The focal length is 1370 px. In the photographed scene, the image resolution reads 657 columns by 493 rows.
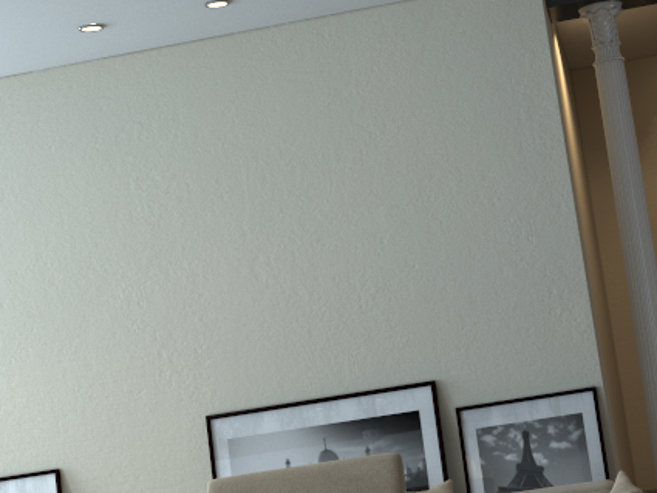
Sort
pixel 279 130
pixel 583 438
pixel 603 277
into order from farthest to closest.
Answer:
pixel 603 277 → pixel 279 130 → pixel 583 438

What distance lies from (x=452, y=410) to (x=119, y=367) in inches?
67.5

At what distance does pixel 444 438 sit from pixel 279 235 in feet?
4.28

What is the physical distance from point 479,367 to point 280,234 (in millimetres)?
1197

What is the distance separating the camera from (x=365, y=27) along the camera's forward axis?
22.5 ft

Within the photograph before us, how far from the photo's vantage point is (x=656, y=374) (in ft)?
22.6

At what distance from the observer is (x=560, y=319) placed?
6606 mm

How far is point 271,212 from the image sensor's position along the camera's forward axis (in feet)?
22.8

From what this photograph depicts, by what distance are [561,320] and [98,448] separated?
2457mm

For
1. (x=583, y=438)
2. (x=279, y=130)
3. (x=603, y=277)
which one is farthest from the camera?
(x=603, y=277)

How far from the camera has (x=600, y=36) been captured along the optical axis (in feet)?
23.1

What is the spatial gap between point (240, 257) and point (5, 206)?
1.25 m

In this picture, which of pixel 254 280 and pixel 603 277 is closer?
pixel 254 280

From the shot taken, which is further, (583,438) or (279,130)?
(279,130)

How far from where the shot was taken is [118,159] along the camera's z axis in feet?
23.4

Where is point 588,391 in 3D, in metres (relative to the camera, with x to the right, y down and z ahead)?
(1.26, 0.70, 6.55)

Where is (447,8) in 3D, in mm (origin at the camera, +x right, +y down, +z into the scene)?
(585, -1157, 6779)

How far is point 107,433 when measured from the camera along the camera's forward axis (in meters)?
7.11

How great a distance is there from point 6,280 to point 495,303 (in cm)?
251

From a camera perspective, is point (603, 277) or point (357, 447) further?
point (603, 277)

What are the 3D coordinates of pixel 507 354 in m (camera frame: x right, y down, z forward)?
(0.88, 0.53, 6.66)

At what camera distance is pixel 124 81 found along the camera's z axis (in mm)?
7136

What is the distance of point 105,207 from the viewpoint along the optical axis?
7141mm
